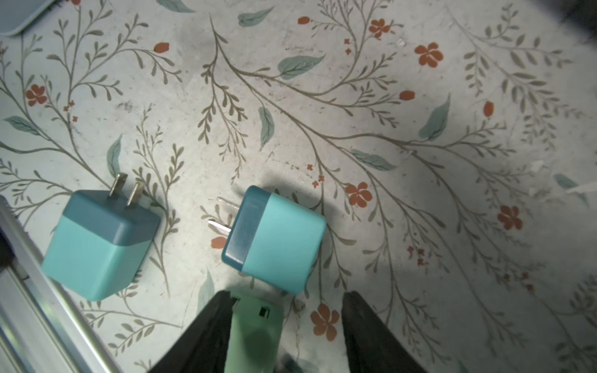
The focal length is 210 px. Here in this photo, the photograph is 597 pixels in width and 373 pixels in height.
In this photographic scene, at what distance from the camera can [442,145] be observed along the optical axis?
0.130 meters

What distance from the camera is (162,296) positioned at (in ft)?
0.432

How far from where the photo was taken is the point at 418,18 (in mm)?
138

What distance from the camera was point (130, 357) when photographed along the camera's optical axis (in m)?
0.129

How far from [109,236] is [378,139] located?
0.160m

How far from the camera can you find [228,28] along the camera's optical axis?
14.6 centimetres

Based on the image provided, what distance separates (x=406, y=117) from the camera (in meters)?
0.133

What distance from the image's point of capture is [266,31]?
5.67 inches

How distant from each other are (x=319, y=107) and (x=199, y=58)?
90 mm

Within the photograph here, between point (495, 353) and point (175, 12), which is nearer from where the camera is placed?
point (495, 353)

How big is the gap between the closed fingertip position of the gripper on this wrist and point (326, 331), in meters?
0.047

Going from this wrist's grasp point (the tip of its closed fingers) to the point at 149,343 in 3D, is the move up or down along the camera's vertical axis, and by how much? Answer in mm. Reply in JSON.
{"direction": "down", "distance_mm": 41}

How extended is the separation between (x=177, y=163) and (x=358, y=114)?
0.402ft

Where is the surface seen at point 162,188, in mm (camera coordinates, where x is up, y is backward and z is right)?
(-3, -138, -85)

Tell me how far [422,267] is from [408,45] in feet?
0.431

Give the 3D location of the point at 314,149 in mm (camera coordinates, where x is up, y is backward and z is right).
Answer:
(21, -135, 14)

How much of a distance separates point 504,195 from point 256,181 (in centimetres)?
15.1

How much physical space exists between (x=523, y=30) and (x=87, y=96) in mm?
294

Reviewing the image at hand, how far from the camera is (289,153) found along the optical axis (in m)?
0.135

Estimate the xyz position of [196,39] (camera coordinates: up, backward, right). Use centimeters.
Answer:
(9.4, -14.7, -6.7)

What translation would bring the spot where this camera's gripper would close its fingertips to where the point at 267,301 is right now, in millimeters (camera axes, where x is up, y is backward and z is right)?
(-16, -33, -15)

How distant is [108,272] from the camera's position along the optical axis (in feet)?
0.359

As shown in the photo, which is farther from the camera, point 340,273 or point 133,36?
point 133,36

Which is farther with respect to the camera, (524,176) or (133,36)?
(133,36)

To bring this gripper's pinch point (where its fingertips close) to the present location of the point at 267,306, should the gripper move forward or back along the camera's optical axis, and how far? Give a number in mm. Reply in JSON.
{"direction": "forward", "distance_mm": 25}
